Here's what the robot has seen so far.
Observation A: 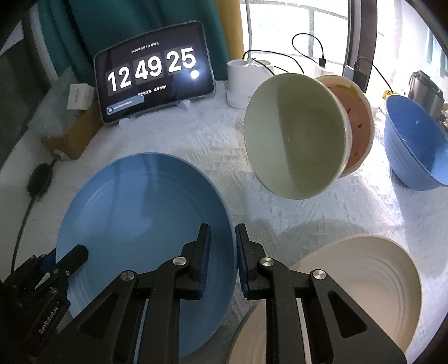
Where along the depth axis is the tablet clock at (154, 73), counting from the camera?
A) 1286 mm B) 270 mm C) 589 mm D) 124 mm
B

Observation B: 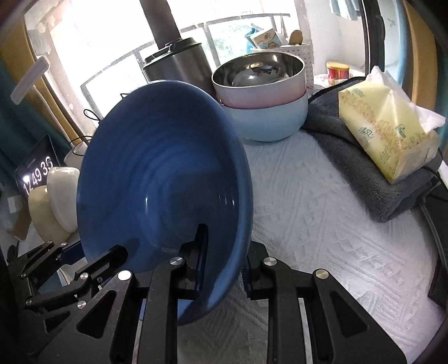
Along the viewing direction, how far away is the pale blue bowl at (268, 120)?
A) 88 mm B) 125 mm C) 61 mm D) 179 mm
D

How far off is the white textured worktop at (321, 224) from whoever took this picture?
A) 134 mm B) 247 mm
A

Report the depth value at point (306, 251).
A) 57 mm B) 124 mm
B

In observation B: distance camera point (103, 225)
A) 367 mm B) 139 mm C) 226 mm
B

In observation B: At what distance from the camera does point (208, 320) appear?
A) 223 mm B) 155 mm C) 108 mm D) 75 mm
C

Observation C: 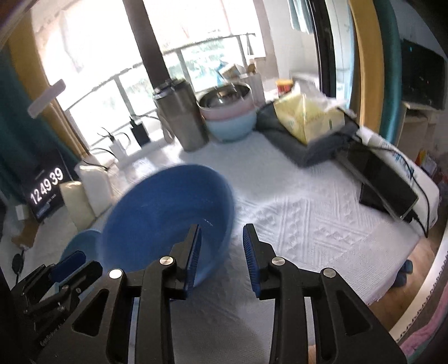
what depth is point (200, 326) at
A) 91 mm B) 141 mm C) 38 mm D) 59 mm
B

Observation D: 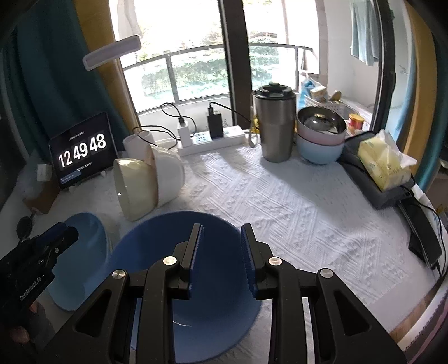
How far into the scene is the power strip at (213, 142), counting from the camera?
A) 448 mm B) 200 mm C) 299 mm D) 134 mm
A

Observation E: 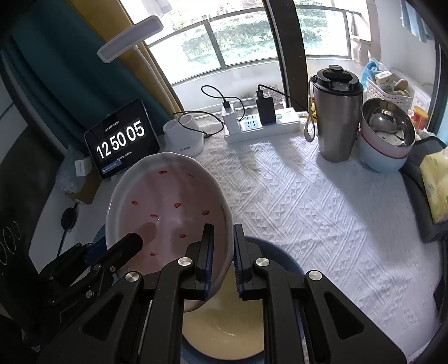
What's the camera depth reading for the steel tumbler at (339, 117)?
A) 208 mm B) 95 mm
A

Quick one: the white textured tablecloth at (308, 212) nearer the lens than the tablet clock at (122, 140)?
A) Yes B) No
A

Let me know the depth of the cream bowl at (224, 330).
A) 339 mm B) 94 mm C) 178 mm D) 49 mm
C

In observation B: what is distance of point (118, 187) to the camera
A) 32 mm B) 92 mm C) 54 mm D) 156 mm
D

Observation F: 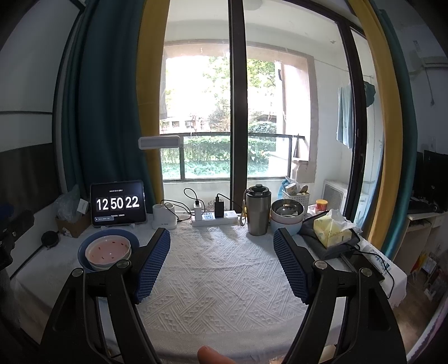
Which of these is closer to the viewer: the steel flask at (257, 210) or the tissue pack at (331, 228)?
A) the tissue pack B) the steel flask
A

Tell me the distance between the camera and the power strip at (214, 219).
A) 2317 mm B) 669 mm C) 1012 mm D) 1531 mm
B

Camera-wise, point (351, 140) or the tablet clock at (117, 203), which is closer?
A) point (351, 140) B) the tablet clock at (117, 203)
B

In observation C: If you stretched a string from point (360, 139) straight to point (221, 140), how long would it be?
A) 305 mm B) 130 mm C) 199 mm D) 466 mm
A

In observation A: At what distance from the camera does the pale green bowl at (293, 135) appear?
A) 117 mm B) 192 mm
B

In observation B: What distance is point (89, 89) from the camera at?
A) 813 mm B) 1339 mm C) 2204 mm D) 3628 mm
B

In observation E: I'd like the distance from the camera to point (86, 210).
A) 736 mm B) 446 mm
B

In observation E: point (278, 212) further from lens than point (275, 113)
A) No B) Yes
A

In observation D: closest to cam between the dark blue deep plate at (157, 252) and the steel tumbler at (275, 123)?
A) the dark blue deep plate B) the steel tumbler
A

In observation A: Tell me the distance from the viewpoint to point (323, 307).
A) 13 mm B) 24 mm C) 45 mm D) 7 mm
C

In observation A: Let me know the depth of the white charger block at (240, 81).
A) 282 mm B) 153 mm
A

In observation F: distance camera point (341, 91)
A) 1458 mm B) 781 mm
A

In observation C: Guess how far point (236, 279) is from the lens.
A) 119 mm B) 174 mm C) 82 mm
B

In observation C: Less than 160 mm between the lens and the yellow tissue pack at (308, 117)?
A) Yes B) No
B

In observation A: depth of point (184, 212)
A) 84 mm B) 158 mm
B

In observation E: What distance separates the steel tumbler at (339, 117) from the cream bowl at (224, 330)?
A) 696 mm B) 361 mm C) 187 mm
B

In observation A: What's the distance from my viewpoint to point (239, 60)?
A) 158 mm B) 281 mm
B

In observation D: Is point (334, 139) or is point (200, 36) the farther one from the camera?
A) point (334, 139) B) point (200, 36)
B

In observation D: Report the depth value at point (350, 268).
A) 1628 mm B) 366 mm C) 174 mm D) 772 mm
C

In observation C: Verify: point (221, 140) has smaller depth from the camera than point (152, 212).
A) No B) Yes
A

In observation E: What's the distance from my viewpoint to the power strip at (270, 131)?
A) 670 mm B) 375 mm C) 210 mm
B

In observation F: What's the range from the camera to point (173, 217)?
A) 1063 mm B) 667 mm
B

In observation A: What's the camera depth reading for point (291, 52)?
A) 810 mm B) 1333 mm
B

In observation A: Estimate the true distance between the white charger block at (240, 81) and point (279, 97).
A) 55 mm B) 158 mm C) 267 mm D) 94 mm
B

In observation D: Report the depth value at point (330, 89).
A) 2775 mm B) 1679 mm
B

